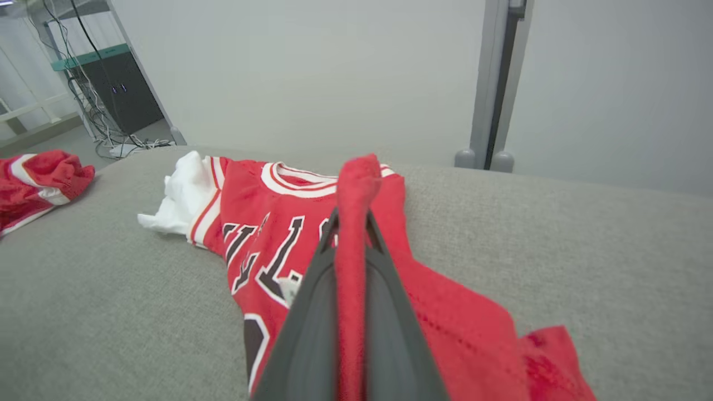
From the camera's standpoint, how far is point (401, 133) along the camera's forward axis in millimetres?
611

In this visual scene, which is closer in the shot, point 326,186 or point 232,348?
point 232,348

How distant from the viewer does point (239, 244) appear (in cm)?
20.0

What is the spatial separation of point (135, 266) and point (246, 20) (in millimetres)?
598

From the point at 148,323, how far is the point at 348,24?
55.9 centimetres

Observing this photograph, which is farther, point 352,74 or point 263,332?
point 352,74

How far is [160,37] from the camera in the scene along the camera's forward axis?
73.6cm

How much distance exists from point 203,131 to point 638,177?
1.117 meters

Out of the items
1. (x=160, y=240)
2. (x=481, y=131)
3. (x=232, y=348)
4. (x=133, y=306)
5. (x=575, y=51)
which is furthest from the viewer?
(x=481, y=131)

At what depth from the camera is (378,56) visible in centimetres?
53.6

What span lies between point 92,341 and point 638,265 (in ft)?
1.203

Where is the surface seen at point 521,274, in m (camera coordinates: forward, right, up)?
(0.176, 0.108, -0.050)

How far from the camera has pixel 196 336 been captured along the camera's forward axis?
0.551 feet

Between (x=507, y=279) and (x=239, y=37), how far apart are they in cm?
73.4

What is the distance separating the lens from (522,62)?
0.448 m

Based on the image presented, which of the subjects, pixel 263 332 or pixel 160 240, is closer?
pixel 263 332

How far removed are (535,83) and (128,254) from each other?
607 mm

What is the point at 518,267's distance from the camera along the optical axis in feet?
0.594

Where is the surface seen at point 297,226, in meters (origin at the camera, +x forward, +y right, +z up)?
(0.198, -0.042, -0.021)

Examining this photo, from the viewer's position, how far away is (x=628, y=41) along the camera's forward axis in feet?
1.220

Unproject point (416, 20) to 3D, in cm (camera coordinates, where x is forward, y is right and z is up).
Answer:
(47.6, 10.8, 31.3)

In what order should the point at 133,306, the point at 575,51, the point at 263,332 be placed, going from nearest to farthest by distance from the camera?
the point at 263,332 → the point at 133,306 → the point at 575,51

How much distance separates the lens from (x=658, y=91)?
38.5 centimetres
